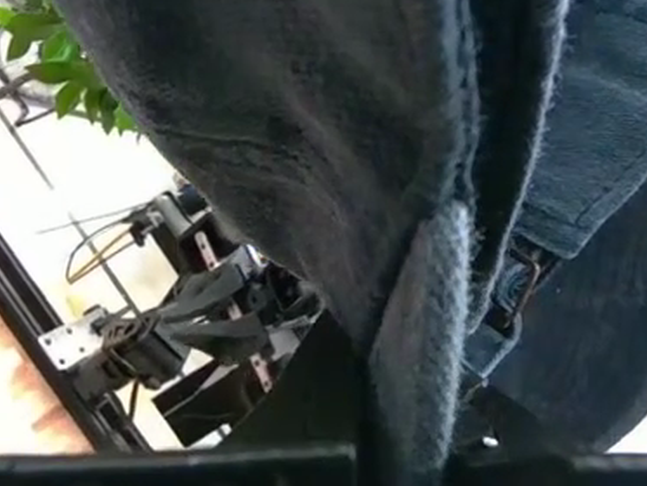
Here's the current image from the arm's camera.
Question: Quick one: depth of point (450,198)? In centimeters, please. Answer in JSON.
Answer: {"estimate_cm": 7.1}

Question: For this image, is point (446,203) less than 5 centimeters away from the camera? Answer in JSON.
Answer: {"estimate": false}

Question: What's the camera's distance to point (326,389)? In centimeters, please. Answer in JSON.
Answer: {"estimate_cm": 7.2}

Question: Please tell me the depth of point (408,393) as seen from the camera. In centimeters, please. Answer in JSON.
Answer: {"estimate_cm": 7.3}

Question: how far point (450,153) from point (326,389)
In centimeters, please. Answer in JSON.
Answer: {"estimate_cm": 3.4}

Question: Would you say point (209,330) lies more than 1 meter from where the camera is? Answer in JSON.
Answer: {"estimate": false}

